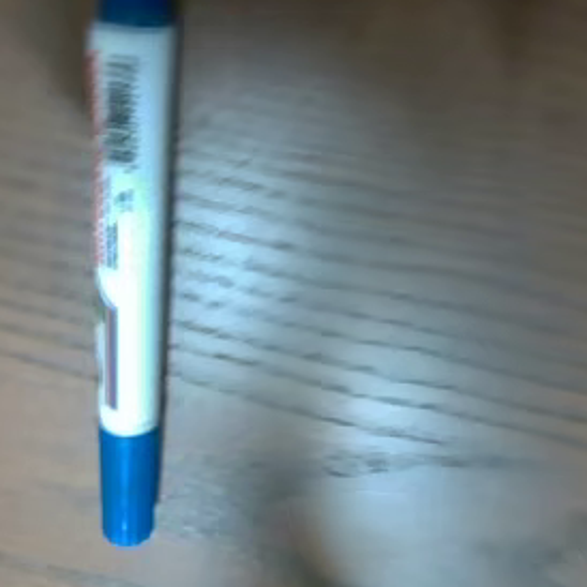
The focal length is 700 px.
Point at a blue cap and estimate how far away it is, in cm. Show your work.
Pixel: (131, 455)
Edge pixels: (101, 487), (157, 487)
Apparent span = 157 − 101 = 56 px
Actual span ≈ 1.4 cm
Depth = focal length × actual span / apparent span = 700 × 1.4 / 56 = 17.5 cm
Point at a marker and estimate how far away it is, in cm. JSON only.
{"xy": [136, 20], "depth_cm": 12.5}
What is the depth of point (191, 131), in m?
0.148
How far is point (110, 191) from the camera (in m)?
0.139
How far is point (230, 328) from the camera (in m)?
0.167
